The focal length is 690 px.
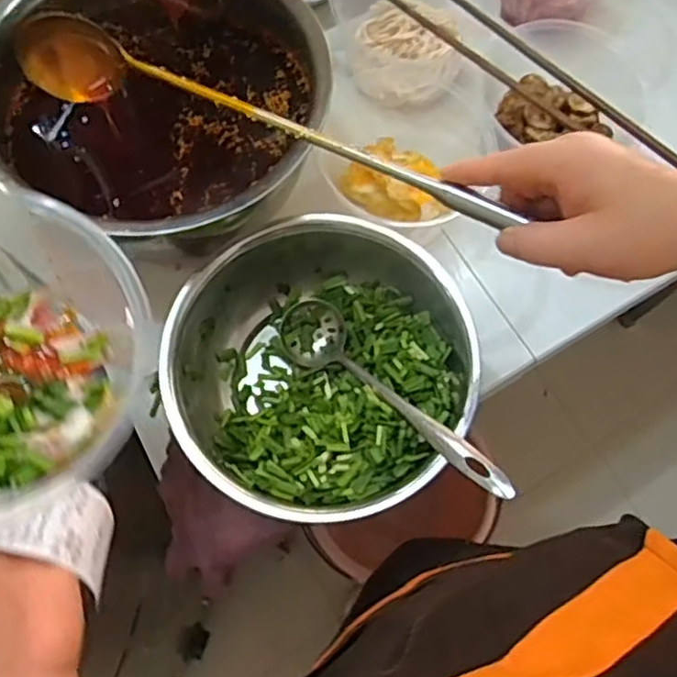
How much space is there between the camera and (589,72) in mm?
750

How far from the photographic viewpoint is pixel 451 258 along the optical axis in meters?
0.698

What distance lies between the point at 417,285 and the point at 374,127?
219 mm

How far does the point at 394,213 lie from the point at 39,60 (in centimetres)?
34.2

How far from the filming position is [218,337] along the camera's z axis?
0.640m

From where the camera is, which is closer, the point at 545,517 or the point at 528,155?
the point at 528,155

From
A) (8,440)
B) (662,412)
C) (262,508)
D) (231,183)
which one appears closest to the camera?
(8,440)

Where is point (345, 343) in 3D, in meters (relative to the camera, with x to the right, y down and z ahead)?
(0.007, 0.004, 0.647)

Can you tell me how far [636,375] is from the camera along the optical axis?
1.385m

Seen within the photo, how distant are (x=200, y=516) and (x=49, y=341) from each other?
234mm

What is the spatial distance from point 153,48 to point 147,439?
36.9 centimetres

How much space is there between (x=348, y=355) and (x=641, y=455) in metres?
1.128

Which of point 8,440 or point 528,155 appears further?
point 8,440

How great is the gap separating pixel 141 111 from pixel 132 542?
513mm

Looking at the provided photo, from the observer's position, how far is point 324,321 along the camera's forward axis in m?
0.655

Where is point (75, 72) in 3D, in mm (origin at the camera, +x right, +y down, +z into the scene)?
(-194, -197, 504)

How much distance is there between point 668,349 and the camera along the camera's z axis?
132.0 cm

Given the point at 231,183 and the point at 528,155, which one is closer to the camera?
the point at 528,155

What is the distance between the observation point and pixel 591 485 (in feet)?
5.205

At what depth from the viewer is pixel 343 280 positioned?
0.660 m

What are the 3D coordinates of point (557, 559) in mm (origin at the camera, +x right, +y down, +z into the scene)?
(106, 106, 341)

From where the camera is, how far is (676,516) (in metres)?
1.632

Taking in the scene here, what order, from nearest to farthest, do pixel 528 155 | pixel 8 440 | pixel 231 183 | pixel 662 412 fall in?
pixel 528 155 → pixel 8 440 → pixel 231 183 → pixel 662 412
